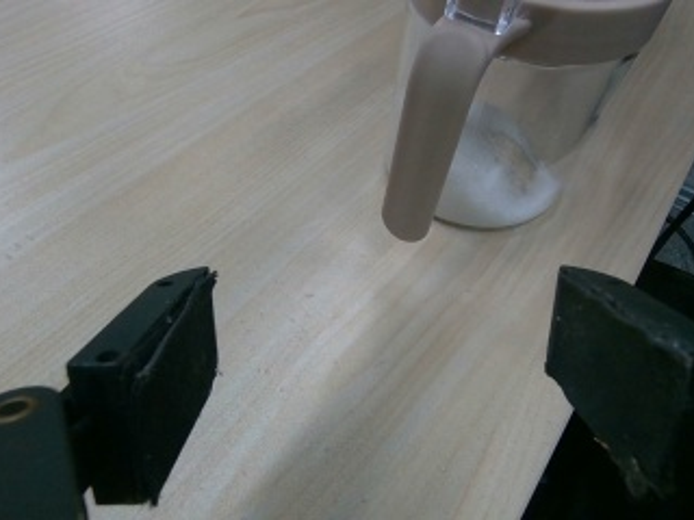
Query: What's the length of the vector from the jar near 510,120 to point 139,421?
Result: 5.5in
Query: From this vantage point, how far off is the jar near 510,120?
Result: 6.1in
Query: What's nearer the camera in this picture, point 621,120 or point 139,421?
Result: point 139,421
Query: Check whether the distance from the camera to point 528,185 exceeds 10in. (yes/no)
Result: no
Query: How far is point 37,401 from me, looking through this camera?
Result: 2.5in
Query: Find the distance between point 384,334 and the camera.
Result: 6.5in
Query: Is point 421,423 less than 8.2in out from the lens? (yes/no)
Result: yes
